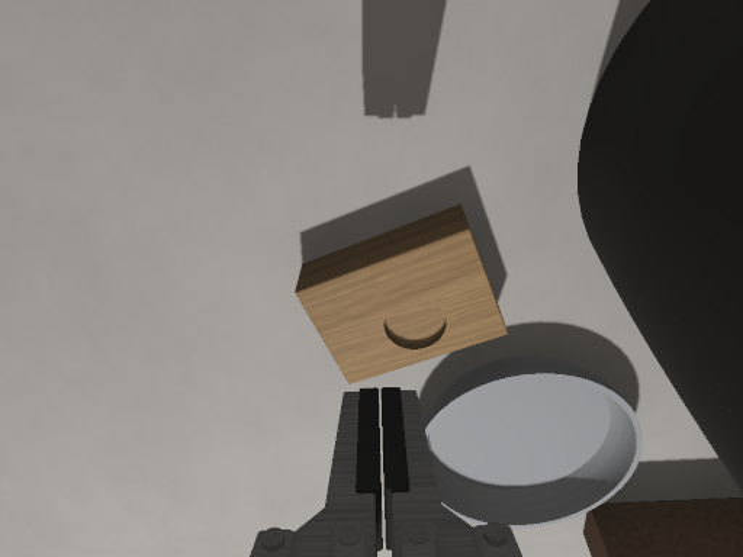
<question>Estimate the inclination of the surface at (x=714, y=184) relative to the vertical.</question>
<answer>2 deg</answer>
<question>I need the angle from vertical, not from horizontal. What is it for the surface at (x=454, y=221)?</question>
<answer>0 deg</answer>
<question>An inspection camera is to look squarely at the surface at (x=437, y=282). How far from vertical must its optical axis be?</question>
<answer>0 deg</answer>
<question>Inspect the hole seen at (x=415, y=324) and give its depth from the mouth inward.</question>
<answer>4 mm</answer>
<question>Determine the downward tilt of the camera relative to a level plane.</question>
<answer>59 deg</answer>
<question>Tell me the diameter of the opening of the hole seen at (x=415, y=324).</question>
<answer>27 mm</answer>
